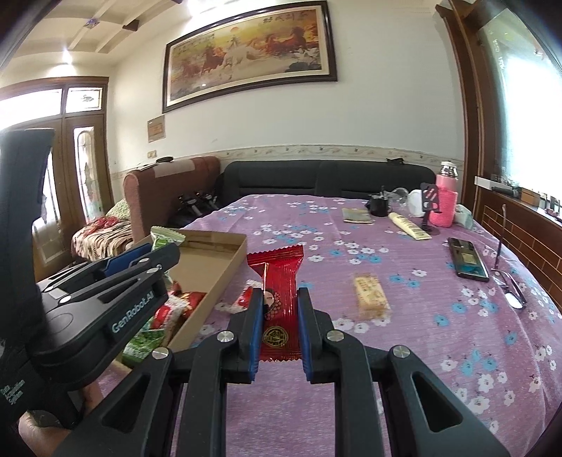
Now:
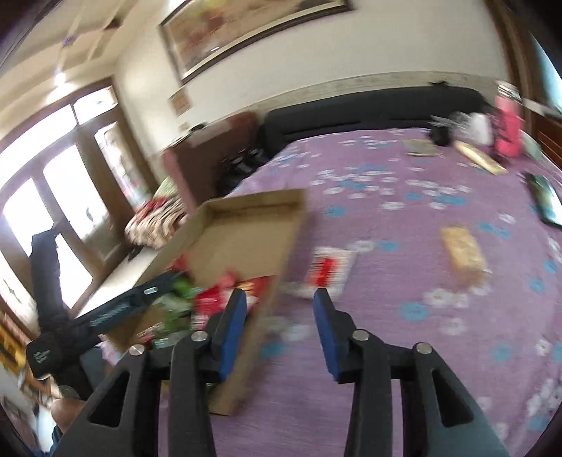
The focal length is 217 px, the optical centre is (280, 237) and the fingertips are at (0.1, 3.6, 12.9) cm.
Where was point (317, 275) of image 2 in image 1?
[240, 299]
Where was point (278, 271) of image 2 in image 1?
[212, 292]
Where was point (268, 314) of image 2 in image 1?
[199, 322]
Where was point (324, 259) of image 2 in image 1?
[248, 288]
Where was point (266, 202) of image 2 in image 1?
[211, 240]
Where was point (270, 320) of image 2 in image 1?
[200, 326]
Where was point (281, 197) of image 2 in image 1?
[226, 238]
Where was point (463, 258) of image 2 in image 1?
[367, 298]
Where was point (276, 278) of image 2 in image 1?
[210, 296]
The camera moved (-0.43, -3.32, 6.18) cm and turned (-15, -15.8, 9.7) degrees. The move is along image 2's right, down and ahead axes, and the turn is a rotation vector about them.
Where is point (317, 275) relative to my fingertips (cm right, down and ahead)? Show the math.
Same point in image 1: (240, 299)
Lens distortion: small
Without the rotation = (240, 299) rotated by (15, 15.8, -9.7) degrees = (307, 241)
Disparity in y = 241 − 275 = -34 px
Pixels from centre = 241 − 237 = 4 px
Depth = (focal length × move down − pixels from centre × move ahead) ÷ disparity = (217 × (-3.32) − 4 × 6.18) ÷ (-34) = (-720.44 − 24.72) ÷ (-34) = -745.16 ÷ (-34) = 21.9 cm
Right of the camera = (x − centre x) × depth ÷ focal length = (317 − 280) × 21.9 ÷ 217 = 3.7 cm
Down from the camera = (y − centre y) × depth ÷ focal length = (275 − 237) × 21.9 ÷ 217 = 3.8 cm
Offset = (right, down, depth) − fingertips = (3.7, 3.8, 21.9) − (0.1, 3.6, 12.9) = (3.6, 0.2, 9.0) cm
Between the fingers? no
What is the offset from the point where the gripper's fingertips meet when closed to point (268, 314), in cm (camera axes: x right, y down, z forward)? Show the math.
Same point in image 1: (199, 322)
Lens distortion: too large to triangulate
Estimated depth ≈ 19.2 cm
Right of the camera ≈ -1.1 cm
Down from the camera ≈ 7.1 cm
Offset = (right, down, depth) − fingertips = (-1.1, 7.1, 19.2) − (0.1, 3.6, 12.9) = (-1.2, 3.5, 6.3) cm
Between the fingers? no
